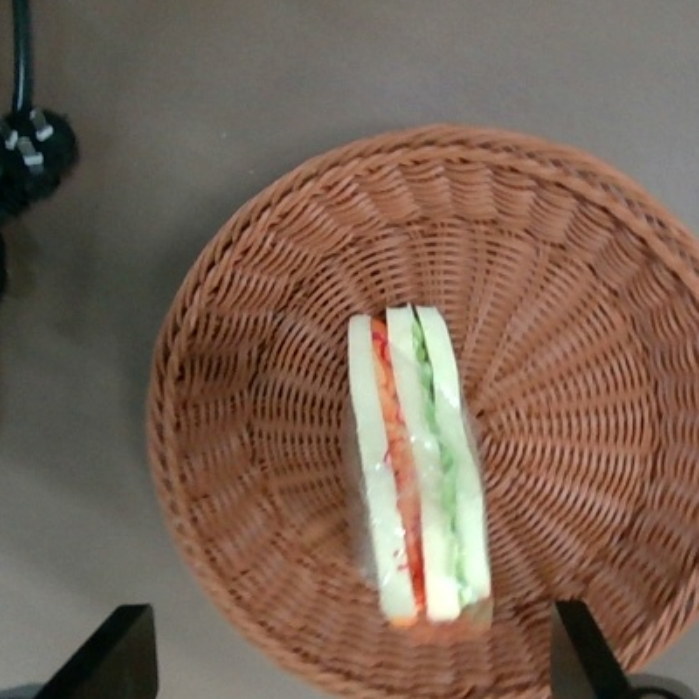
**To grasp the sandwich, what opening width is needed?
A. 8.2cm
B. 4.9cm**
B. 4.9cm

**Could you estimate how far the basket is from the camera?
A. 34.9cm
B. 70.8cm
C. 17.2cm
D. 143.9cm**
A. 34.9cm

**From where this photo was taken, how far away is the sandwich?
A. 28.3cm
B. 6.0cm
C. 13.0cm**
A. 28.3cm

